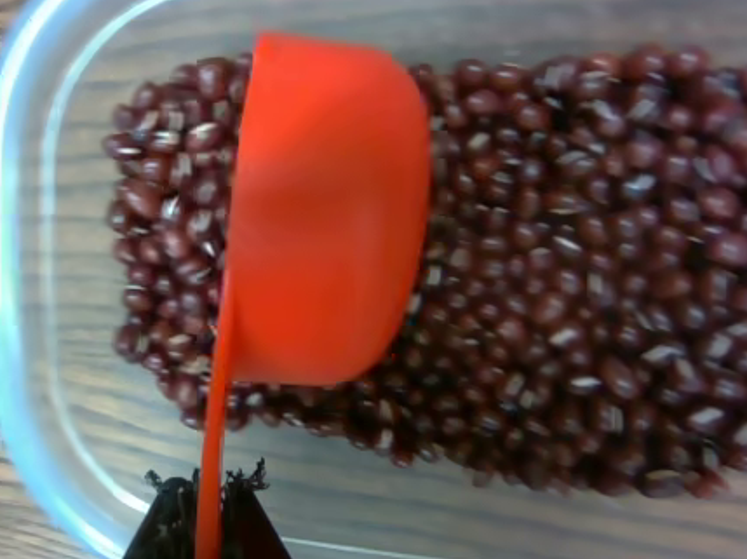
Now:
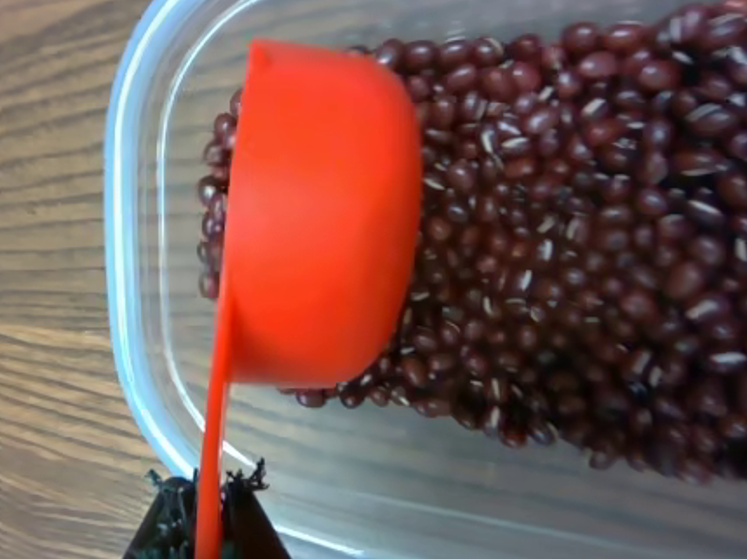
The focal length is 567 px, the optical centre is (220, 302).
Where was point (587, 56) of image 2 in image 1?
[475, 92]
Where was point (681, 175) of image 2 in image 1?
[549, 212]
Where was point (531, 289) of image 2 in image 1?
[421, 311]
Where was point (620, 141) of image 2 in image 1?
[499, 175]
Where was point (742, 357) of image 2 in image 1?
[596, 382]
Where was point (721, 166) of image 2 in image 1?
[582, 207]
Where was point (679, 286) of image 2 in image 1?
[545, 313]
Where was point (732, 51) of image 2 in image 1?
[596, 104]
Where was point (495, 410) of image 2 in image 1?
[385, 430]
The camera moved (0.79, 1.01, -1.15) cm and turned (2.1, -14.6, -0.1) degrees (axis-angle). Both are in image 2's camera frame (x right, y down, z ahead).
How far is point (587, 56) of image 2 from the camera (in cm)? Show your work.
Match in image 1: (475, 92)
Lens distortion: small
Without the rotation = (475, 92) rotated by (-2.1, 14.6, 0.1) degrees = (671, 83)
Shift in x = 671 - 587 = 84 px
Pixels from centre = 671 - 220 = 451 px
Depth = (focal length · move right - pixels from centre · move ahead) / shift = (567 · 0.79 - 451 · (-1.15)) / 84 = (447.93 - (-518.65)) / 84 = 966.58 / 84 = 11.5 cm
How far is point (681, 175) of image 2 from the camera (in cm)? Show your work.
Match in image 1: (549, 212)
Lens distortion: small
Without the rotation = (549, 212) rotated by (-2.1, 14.6, 0.1) degrees = (779, 217)
Shift in x = 779 - 681 = 98 px
Pixels from centre = 779 - 220 = 559 px
Depth = (focal length · move right - pixels from centre · move ahead) / shift = (567 · 0.79 - 559 · (-1.15)) / 98 = (447.93 - (-642.85)) / 98 = 1090.78 / 98 = 11.1 cm
